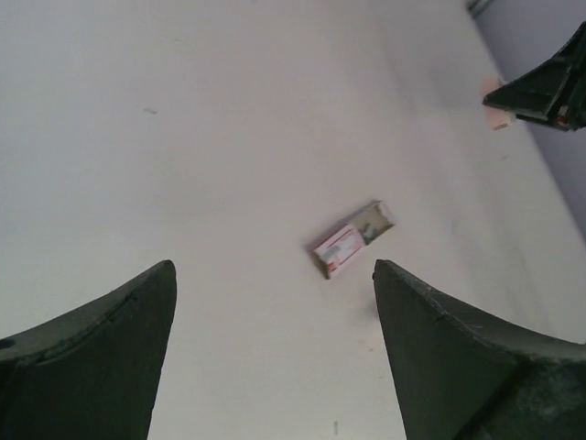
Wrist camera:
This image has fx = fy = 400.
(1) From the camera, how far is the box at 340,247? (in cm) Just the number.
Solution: 46
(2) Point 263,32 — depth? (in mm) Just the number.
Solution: 557
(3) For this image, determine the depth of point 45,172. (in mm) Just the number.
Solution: 365
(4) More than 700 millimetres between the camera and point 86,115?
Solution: No.
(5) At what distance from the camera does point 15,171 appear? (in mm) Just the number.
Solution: 353
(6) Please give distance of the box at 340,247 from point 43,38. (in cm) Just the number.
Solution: 40
